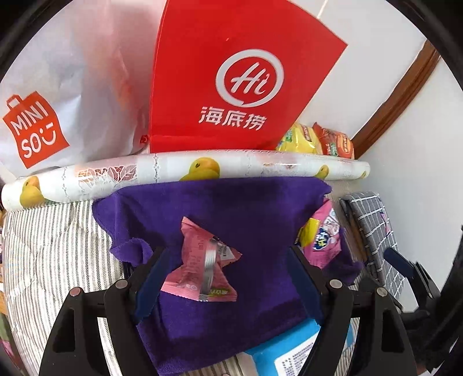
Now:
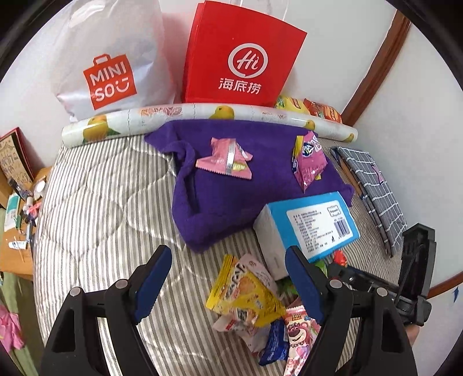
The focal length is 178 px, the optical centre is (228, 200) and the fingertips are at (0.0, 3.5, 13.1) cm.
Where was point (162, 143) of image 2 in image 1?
[111, 233]
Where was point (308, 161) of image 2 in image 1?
[318, 254]
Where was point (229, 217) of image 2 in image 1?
[205, 362]
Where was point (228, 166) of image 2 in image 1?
[204, 291]
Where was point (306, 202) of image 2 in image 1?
[304, 336]
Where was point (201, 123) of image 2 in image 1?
[168, 190]
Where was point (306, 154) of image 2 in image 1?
[319, 246]
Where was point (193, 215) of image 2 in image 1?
[159, 365]
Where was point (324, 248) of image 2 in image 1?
out of view
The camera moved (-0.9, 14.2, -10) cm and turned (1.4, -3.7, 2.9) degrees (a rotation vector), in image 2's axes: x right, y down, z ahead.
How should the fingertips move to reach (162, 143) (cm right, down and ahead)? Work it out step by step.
Match in image 1: (111, 233)
Lens distortion: too large to triangulate
Estimated depth ≈ 27.9 cm
Right of the camera ≈ -11.2 cm
Down from the camera ≈ -9.8 cm
Offset = (right, down, depth) - fingertips = (-11.2, -9.8, 27.9) - (0.0, 3.5, 13.1) = (-11.2, -13.3, 14.8) cm
Between the fingers? no
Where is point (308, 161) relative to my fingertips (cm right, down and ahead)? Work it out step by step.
Match in image 1: (318, 254)
Lens distortion: too large to triangulate
Estimated depth ≈ 29.8 cm
Right of the camera ≈ 14.7 cm
Down from the camera ≈ -7.3 cm
Offset = (right, down, depth) - fingertips = (14.7, -7.3, 29.8) - (0.0, 3.5, 13.1) = (14.7, -10.8, 16.7) cm
Between the fingers? no
